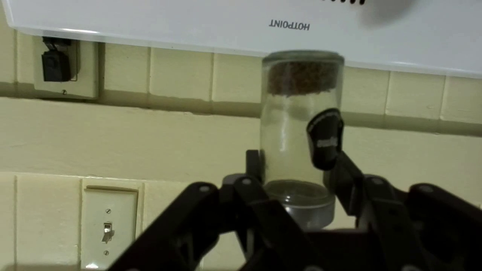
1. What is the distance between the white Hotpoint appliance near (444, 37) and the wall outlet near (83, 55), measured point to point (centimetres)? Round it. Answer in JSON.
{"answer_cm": 44}
